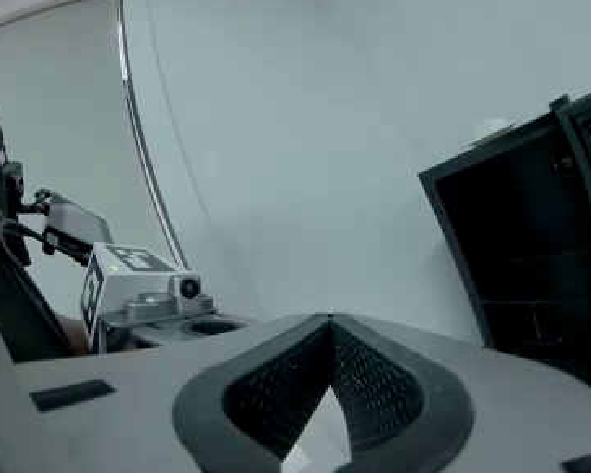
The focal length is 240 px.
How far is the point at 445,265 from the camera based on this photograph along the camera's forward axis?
3.193ft

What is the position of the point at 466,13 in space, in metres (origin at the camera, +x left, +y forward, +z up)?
(-0.620, 0.544, 0.813)

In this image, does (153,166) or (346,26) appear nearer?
(153,166)

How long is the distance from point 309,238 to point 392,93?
817 mm

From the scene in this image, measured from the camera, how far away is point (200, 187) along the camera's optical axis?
707mm

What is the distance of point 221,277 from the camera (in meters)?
0.69

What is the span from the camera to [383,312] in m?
0.85

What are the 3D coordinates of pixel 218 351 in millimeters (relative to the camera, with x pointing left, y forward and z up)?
(26, 79, -38)

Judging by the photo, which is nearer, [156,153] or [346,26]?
[156,153]

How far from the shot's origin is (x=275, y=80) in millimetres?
834

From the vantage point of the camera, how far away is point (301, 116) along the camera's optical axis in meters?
0.85

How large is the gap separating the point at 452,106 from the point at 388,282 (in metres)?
0.75

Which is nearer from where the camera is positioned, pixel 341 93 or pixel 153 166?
pixel 153 166

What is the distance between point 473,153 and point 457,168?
0.164 feet

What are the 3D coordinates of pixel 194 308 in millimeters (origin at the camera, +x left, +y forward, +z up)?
(78, 185, -56)

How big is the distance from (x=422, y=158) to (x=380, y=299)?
2.191 feet

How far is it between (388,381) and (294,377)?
0.04 metres

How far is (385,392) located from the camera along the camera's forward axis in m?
0.07

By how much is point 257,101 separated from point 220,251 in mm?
536

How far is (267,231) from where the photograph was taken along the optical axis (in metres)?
0.76

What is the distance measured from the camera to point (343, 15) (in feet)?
3.26
